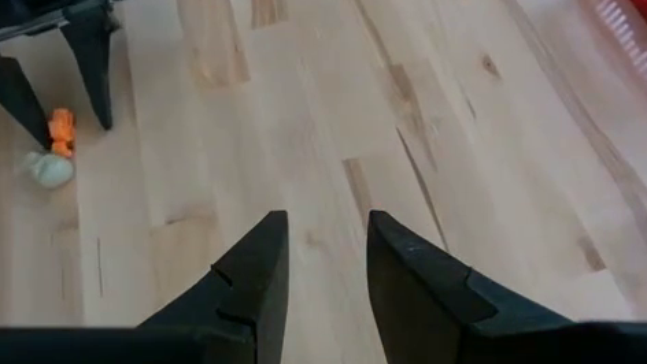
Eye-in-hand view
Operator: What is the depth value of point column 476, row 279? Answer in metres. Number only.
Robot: 0.07
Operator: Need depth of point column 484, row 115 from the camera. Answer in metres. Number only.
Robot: 0.32
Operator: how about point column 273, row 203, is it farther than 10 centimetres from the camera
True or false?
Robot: True
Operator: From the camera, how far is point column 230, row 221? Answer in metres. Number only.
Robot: 0.29
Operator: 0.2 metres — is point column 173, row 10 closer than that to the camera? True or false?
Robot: False
